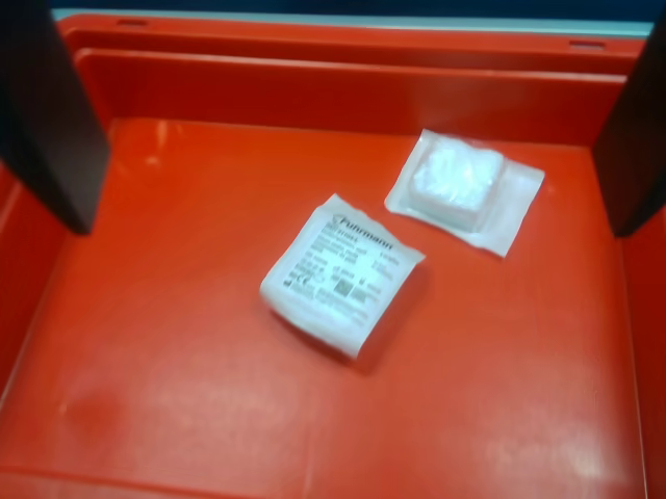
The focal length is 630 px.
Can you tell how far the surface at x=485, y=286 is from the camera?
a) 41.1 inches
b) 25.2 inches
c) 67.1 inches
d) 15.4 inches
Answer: d
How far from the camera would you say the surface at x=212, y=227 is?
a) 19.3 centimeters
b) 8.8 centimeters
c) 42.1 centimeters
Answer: c
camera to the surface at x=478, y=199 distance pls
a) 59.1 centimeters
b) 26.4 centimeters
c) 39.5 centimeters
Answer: c
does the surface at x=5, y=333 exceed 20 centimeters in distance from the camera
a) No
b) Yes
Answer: b
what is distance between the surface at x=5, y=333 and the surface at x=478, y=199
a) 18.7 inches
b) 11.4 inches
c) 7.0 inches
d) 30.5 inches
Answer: b
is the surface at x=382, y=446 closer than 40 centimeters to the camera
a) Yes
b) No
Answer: a
